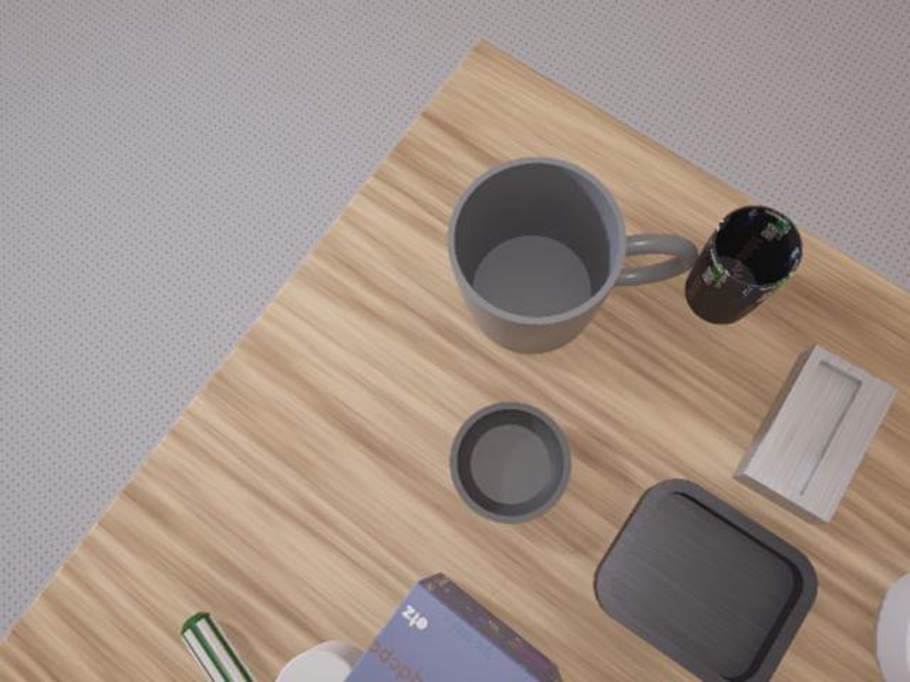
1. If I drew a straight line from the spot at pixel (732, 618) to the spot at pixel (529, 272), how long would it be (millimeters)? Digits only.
208
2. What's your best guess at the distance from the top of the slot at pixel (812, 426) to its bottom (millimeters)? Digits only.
7
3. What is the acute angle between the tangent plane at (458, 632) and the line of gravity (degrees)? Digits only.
90
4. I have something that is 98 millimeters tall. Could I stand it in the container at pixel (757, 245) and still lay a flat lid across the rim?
no
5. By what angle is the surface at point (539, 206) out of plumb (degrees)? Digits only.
4
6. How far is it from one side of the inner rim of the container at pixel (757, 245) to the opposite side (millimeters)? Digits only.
39
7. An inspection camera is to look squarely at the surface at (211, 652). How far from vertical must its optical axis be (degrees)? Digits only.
8
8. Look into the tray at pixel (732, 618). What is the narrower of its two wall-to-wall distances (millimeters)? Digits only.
65
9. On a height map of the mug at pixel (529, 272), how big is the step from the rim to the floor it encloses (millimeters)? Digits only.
80
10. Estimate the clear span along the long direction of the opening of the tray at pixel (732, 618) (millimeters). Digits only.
78
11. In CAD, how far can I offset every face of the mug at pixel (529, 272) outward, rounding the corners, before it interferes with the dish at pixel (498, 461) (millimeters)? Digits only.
28
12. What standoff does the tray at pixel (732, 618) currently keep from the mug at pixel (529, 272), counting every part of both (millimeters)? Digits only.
85
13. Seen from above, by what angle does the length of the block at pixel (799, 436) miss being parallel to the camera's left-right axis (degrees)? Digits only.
58
